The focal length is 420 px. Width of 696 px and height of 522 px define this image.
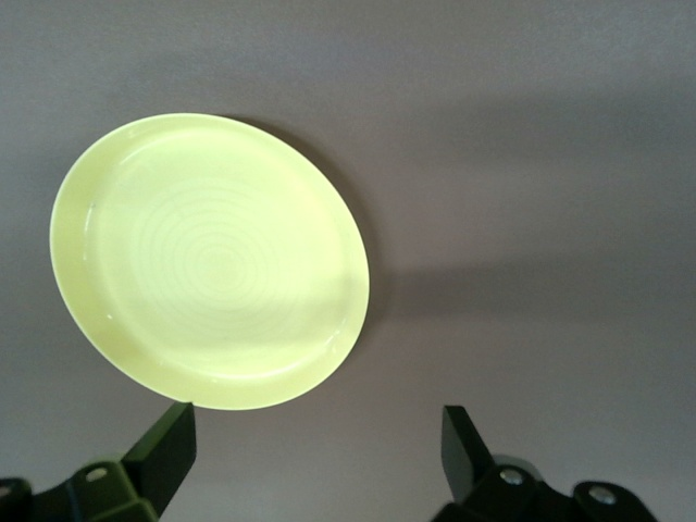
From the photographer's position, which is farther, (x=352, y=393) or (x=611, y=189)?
(x=352, y=393)

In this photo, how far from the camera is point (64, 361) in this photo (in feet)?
0.957

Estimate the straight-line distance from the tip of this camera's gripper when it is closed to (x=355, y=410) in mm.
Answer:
136

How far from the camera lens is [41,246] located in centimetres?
25.9

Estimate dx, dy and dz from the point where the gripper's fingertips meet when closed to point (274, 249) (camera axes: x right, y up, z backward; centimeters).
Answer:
(-3.4, 6.7, -8.2)

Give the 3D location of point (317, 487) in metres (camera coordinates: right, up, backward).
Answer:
(-0.026, -0.173, -0.322)

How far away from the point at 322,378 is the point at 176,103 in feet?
0.588

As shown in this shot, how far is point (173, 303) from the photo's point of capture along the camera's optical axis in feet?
0.867

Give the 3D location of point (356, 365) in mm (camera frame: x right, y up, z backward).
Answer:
(4, -68, -278)

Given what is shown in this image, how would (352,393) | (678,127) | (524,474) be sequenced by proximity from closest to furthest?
(524,474) < (678,127) < (352,393)

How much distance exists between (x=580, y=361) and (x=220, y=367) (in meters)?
0.234

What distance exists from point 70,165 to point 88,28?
74 mm

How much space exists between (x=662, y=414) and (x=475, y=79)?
0.251 m

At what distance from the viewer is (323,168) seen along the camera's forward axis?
0.757 ft

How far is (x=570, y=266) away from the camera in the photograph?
0.797 feet

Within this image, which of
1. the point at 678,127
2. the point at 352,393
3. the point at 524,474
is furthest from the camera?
the point at 352,393

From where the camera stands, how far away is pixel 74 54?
0.709 feet

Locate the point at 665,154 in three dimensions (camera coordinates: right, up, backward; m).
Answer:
(0.163, 0.056, -0.217)

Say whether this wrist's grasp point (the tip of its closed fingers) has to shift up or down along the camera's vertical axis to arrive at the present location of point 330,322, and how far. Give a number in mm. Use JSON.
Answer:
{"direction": "up", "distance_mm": 23}

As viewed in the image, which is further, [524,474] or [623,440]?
[623,440]

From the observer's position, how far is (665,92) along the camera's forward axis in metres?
0.206

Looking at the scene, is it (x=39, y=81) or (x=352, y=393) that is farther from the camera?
(x=352, y=393)

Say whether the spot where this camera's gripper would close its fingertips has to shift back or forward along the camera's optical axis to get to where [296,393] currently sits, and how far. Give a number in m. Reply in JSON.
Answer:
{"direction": "forward", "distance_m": 0.106}

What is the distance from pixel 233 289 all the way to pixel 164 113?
0.106 metres

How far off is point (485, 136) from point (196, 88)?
6.03 inches

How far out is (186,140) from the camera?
22.2cm

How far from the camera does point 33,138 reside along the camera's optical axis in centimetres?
23.4
